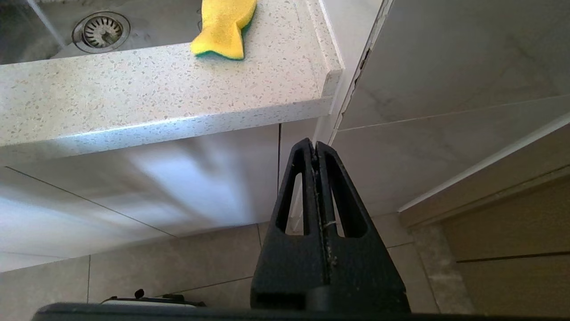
Measure how far pixel [354, 73] and pixel [212, 89] are from each other. (Unit: mm) No need to be exact. Just the number.
Answer:
153
Compare the depth of pixel [347, 146] and pixel [541, 26]; which is closer to the camera?
Answer:
pixel [541, 26]
What's the camera depth reading for pixel [26, 297], in mm? No need to be exact. Just the number.
Answer:
1151
depth of pixel [212, 89]
(Unit: mm) No need to be exact. Just the number.
Answer:
312
Calculate the distance from pixel [26, 297] to pixel [171, 275]. (Unit: mm) No need to be exact. Just the number.
Answer:
585
depth of pixel [354, 73]
(Unit: mm) No need to be exact. Just the number.
Answer:
252
Could you tell me how far apart pixel [347, 146] and pixel [541, 26] really are, in mm? No need to be exact. Just the number.
Answer:
237
camera to pixel [171, 275] distance pls
(Unit: mm) No need to be exact. Just the number.
Answer:
1168
